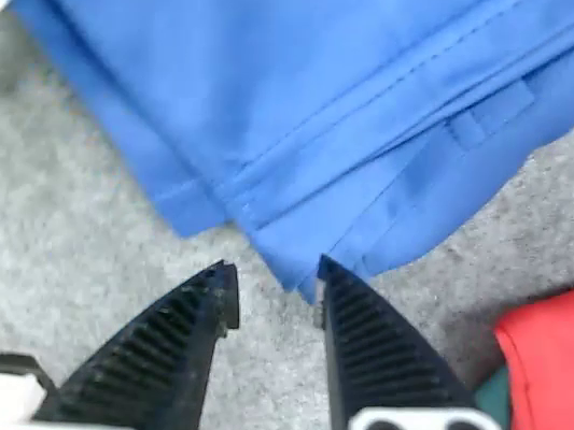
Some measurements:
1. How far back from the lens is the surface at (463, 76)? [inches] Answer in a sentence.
The camera is separated from the surface at (463, 76) by 5.5 inches.
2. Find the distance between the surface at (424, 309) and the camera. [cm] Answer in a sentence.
The distance between the lens and the surface at (424, 309) is 17.6 centimetres.
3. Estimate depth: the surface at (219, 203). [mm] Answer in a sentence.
The depth of the surface at (219, 203) is 151 millimetres.
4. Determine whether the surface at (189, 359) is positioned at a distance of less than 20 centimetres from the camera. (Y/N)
Y
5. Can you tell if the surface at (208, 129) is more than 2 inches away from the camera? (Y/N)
Y
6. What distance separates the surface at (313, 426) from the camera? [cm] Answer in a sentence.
From where the picture was taken, the surface at (313, 426) is about 19.9 centimetres away.
